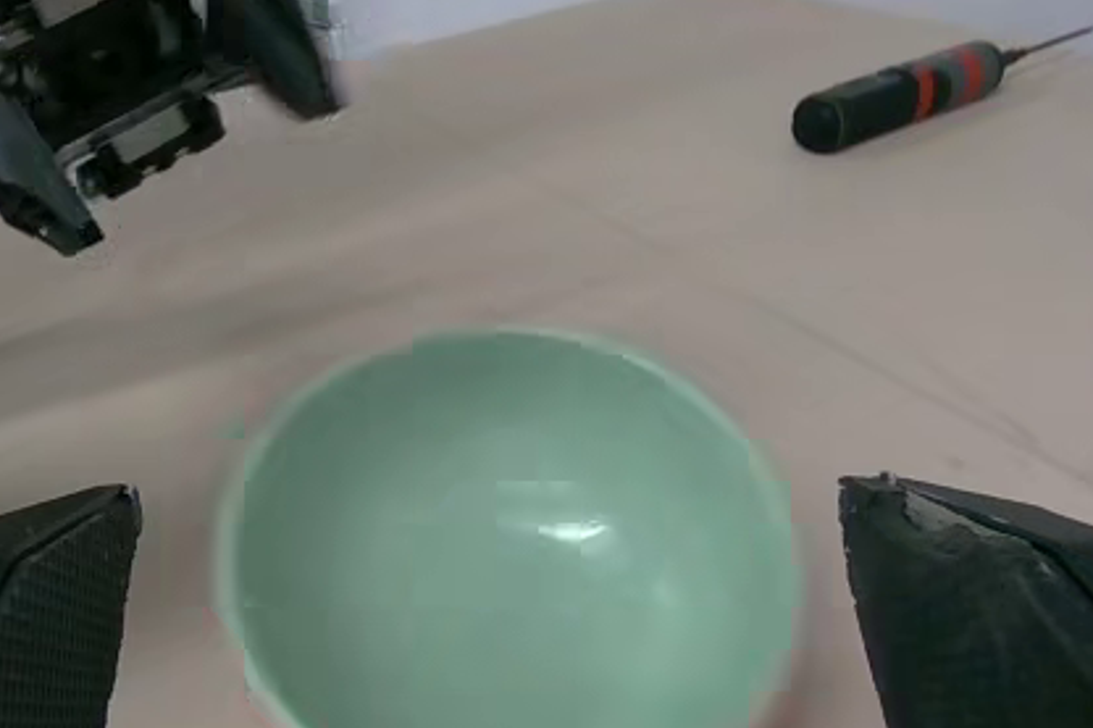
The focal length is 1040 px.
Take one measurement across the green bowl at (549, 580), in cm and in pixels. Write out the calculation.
Actual span ≈ 13.5 cm
Endpoints: (216, 580), (800, 580)
Apparent span = 800 - 216 = 584 px
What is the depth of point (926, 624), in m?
0.08
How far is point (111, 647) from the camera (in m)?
0.09
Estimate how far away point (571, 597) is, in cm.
29.2
